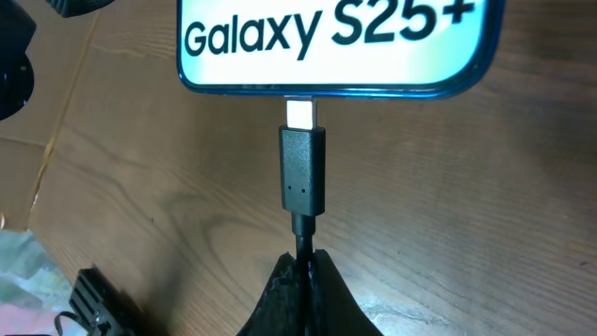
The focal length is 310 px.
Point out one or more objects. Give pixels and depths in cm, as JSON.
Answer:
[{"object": "connector", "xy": [303, 183], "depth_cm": 8.7}]

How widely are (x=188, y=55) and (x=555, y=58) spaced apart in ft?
0.880

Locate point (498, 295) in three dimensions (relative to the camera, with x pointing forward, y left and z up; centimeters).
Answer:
(21.9, -14.4, -9.1)

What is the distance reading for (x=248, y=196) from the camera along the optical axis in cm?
36.6

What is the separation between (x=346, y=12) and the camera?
66 mm

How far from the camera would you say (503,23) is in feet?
0.824

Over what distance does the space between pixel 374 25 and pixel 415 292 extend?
0.240 metres

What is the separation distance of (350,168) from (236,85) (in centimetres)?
23.0

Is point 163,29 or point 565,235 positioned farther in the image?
point 163,29

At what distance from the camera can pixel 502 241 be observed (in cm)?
22.4

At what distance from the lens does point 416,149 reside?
27.0cm

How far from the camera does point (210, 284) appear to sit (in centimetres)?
37.2

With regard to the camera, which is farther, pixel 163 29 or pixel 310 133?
pixel 163 29

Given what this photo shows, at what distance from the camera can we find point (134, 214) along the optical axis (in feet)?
1.613

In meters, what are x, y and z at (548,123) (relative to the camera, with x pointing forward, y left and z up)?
(0.223, -0.182, 0.032)

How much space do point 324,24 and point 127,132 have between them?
582 millimetres

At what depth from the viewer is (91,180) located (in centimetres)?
59.5

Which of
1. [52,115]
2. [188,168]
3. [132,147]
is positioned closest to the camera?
[188,168]
